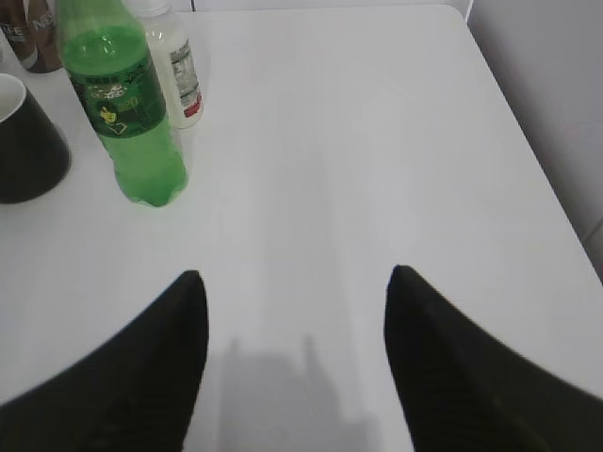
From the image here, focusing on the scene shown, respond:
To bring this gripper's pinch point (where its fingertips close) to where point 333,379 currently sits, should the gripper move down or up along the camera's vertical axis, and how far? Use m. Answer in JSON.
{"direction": "down", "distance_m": 0.094}

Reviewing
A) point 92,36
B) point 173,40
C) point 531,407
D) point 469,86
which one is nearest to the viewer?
point 531,407

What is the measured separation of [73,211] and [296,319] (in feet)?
0.741

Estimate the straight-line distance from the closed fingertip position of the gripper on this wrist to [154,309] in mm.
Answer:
39

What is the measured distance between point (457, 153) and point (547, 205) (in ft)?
0.304

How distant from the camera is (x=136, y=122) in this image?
1.060 feet

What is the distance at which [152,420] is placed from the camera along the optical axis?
0.264ft

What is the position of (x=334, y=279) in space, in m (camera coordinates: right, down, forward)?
(0.024, 0.057, 0.372)

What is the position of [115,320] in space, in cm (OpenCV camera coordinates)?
(-14.3, 8.5, 35.3)

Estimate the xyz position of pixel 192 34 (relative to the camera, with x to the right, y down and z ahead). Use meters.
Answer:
(-0.138, -0.217, 0.577)

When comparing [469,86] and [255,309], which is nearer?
[255,309]

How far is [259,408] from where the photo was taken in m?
0.315

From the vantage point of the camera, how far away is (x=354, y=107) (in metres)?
0.493

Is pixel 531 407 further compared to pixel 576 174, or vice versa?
pixel 576 174

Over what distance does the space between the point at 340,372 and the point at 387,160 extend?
209 millimetres

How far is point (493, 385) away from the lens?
69mm

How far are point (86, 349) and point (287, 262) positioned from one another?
6.39 inches

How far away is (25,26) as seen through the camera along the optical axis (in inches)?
19.32

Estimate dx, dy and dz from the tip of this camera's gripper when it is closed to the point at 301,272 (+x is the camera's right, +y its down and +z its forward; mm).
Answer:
(-1, 26, 255)

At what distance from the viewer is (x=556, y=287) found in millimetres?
365

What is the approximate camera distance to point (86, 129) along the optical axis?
0.479 m

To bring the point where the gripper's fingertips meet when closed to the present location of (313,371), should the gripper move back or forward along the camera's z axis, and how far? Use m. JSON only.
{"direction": "forward", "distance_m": 0.207}

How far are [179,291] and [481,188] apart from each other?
375mm

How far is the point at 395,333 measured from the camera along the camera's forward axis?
4.34 inches

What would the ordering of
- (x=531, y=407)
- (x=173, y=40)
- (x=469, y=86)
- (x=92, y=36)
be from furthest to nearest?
(x=469, y=86) > (x=173, y=40) > (x=92, y=36) > (x=531, y=407)

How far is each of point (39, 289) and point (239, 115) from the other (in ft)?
0.809

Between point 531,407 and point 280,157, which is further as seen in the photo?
point 280,157
